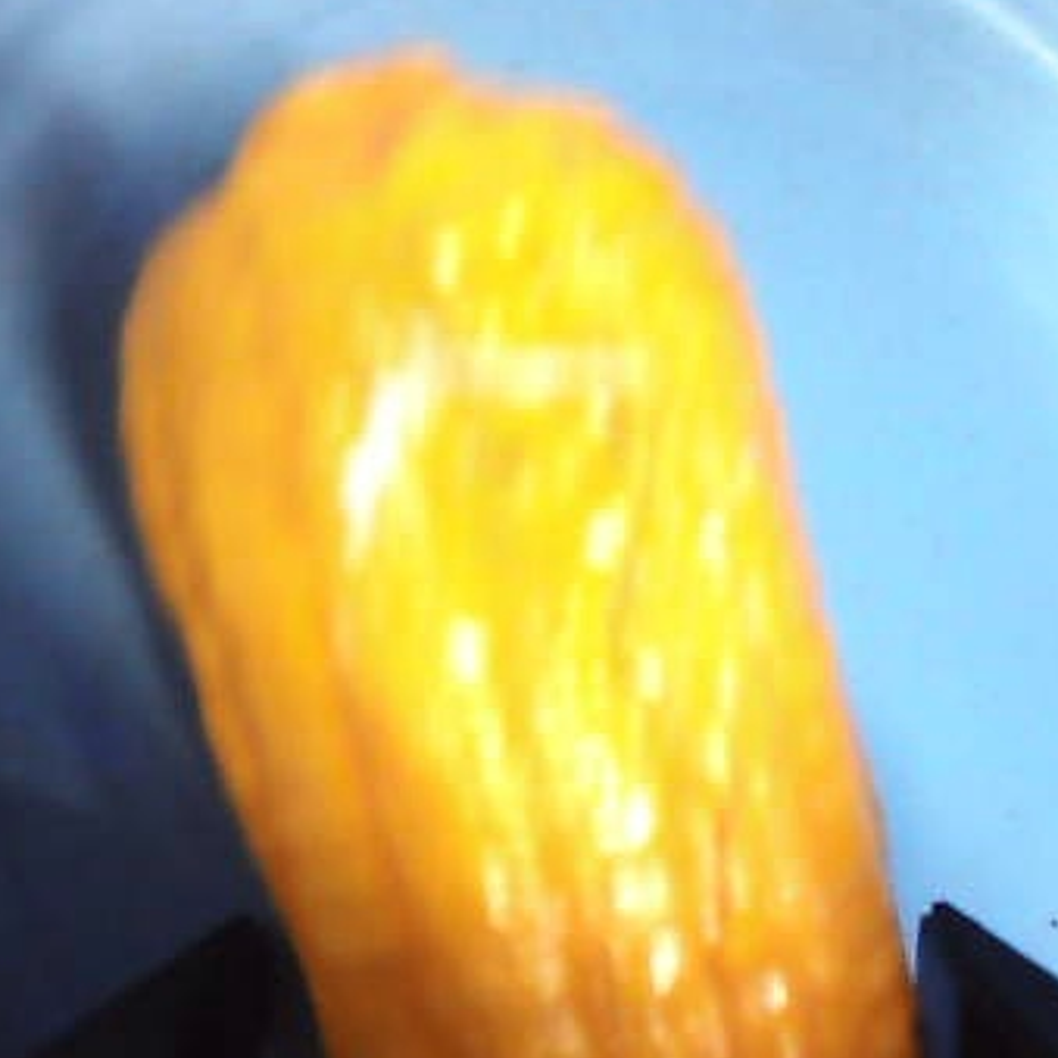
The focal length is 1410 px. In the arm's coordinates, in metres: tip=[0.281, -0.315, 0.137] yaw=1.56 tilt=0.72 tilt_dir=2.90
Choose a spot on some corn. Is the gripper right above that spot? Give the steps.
Corn: pixel (544, 797)
Spot straight below the gripper: (608, 950)
Gap right in the picture ≈ -0.011 m
Gap up in the picture ≈ 0.006 m
Picture right, in the arm's axes = (cos(yaw), sin(yaw)) = (cos(1.56), sin(1.56)) = (0.011, 1.000)
Picture up, in the arm's axes = (-sin(yaw), cos(yaw)) = (-1.000, 0.011)
Move = gap right * picture right + gap up * picture up = -0.011 * (0.011, 1.000) + 0.006 * (-1.000, 0.011) = (-0.006, -0.011) m
New position = tip + move = (0.281, -0.315) + (-0.006, -0.011) = (0.275, -0.326) m
Distance to move = sqrt((-0.006)^2 + (-0.011)^2) = 0.013 m
Lined up (within 0.02 m)? 0.013 < 0.02, so yes
